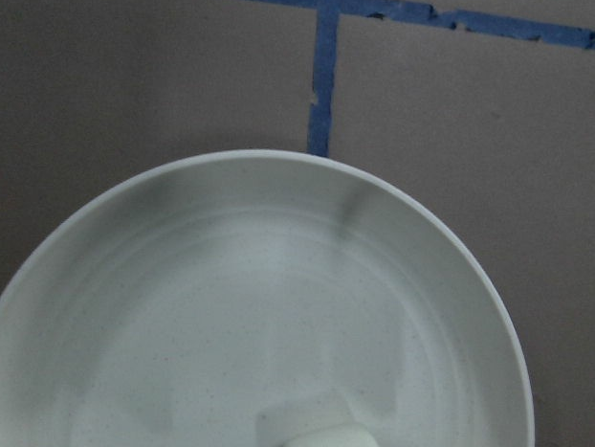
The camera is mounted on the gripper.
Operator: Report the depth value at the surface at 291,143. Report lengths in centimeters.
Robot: Roughly 19.3 cm from the viewpoint.
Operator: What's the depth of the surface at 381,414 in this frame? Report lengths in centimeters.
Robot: 18.2 cm, roughly.
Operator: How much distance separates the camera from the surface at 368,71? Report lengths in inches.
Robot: 7.8 in or so.
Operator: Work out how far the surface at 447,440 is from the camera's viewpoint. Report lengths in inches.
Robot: It's roughly 7.0 in from the lens.
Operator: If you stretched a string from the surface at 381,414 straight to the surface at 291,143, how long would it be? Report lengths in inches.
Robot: About 4.7 in, straight-line.
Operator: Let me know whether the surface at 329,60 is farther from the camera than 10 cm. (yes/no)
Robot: yes
